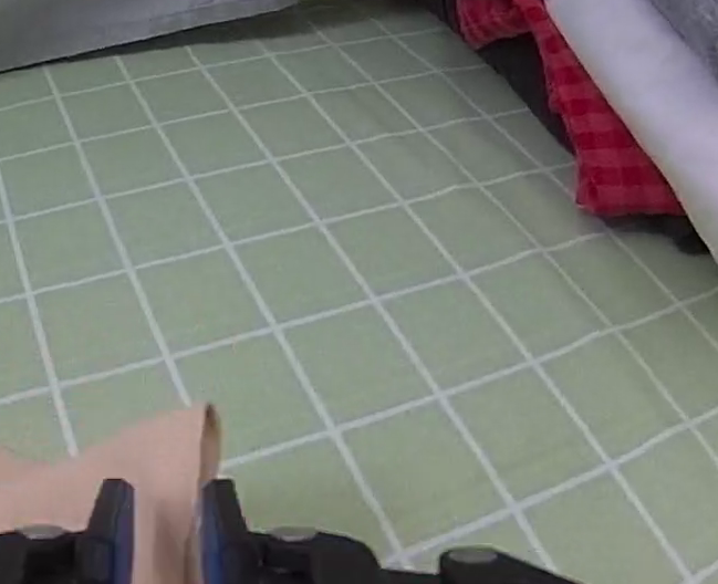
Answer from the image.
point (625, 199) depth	317 mm
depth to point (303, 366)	264 mm
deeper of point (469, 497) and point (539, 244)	Point (539, 244)
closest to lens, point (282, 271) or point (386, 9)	Point (282, 271)
